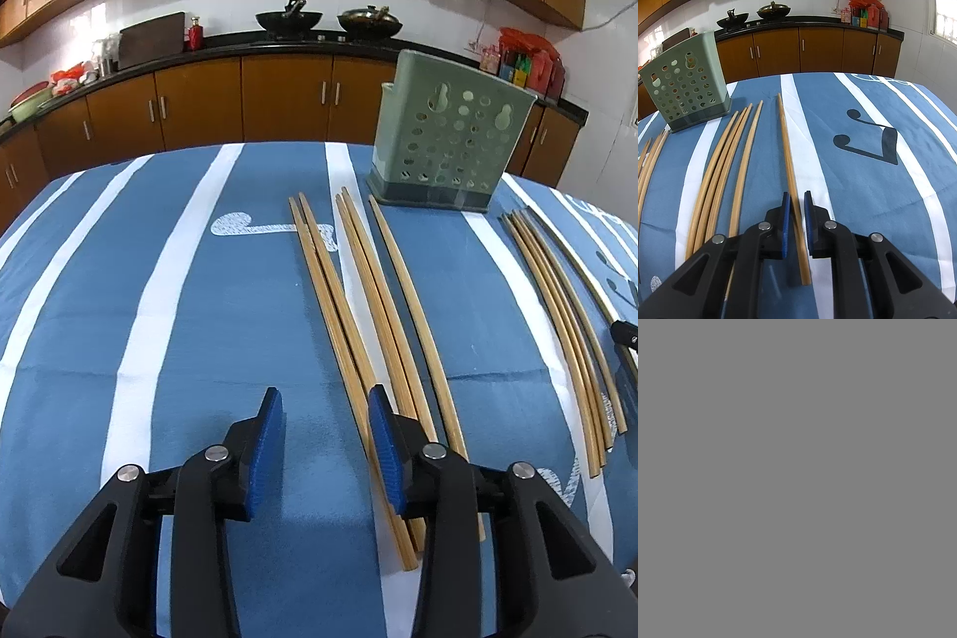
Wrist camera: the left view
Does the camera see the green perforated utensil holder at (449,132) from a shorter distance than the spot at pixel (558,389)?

no

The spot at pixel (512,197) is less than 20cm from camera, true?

no

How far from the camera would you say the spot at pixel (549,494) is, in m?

0.050m

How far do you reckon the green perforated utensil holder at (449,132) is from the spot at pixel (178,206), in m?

0.245m

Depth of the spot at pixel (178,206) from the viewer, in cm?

24.1cm

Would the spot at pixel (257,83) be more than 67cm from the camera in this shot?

yes

